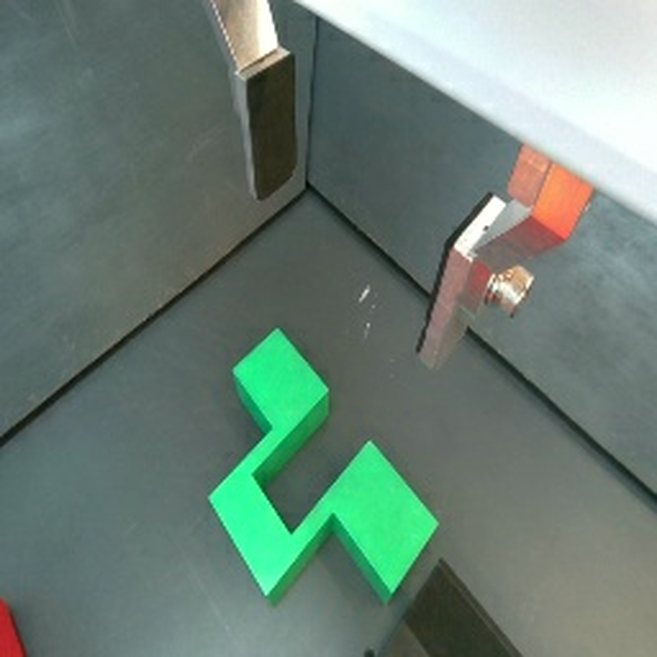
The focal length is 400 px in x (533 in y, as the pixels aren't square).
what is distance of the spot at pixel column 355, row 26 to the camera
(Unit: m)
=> Roughly 0.076m from the viewpoint.
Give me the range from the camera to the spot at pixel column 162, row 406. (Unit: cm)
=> That's 32.4cm.
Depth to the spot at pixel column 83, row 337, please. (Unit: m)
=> 0.328m, roughly.
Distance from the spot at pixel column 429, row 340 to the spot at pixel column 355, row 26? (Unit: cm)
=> Best guess: 8.1cm.
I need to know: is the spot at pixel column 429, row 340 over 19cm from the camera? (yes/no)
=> No
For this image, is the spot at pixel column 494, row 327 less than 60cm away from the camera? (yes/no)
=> Yes
